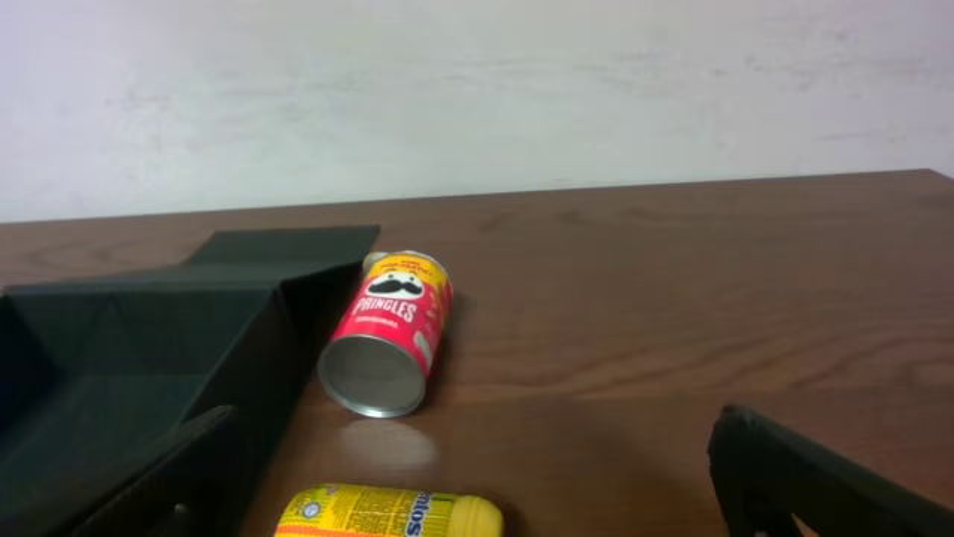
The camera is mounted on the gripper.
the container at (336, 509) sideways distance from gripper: left 5.7 centimetres
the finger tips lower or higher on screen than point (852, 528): higher
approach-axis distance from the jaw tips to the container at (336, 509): 6.8 centimetres
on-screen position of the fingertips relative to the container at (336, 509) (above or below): above
